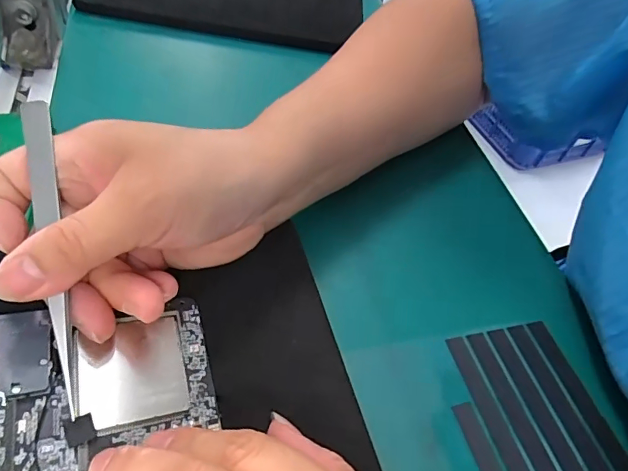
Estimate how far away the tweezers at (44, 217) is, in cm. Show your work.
Edges: (34, 102), (71, 418)
Physical size across the view ≈ 12.3 cm
Size in pixels = √((71 - 34)² + (418 - 102)²) = 318 px
Focal length ≈ 460 px
Distance = focal length · physical size / size in pixels = 460 · 12.3 / 318 = 17.8 cm
